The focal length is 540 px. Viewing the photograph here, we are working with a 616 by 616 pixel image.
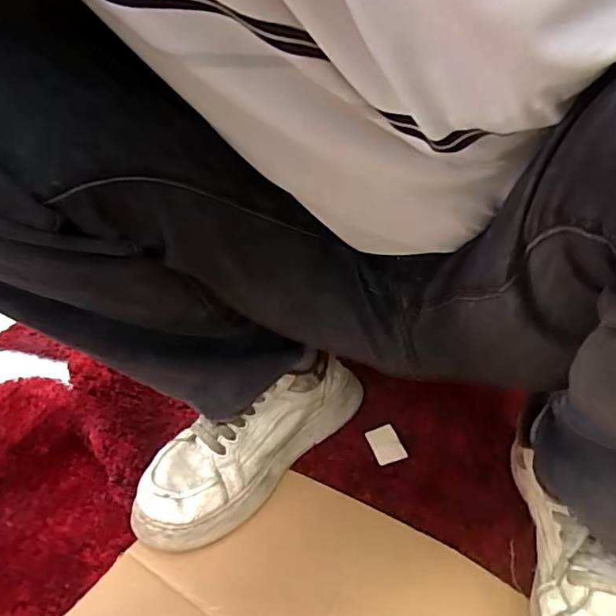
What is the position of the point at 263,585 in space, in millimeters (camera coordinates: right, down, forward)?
(-38, 231, 438)

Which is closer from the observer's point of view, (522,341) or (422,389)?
(522,341)

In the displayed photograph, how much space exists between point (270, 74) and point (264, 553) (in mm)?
392

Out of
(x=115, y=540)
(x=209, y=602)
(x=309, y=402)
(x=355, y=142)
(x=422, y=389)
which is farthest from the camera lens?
(x=422, y=389)

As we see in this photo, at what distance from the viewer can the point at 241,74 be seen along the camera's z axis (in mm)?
224

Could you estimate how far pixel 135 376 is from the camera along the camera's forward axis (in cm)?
39.6

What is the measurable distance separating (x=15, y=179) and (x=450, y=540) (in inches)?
17.11

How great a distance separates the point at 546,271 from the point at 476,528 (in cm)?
32.1

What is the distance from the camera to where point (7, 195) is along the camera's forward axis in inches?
9.30

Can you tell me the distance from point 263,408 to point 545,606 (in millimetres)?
275

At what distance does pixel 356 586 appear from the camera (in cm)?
43.8

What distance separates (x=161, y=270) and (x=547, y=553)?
13.94 inches

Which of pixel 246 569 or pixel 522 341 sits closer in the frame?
pixel 522 341

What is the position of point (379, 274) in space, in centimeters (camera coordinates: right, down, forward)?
(5.3, -2.5, 40.8)

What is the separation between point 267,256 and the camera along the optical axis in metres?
0.349

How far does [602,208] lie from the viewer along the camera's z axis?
167 millimetres

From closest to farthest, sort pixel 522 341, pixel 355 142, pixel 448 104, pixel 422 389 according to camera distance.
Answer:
pixel 448 104
pixel 355 142
pixel 522 341
pixel 422 389

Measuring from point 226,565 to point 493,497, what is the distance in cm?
25.1

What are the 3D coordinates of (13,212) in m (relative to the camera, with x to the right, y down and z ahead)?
(-0.138, -0.044, 0.242)

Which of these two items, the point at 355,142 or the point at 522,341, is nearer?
the point at 355,142

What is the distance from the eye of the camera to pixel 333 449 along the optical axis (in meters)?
0.567

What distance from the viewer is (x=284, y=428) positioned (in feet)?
1.741

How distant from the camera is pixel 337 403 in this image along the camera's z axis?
591mm
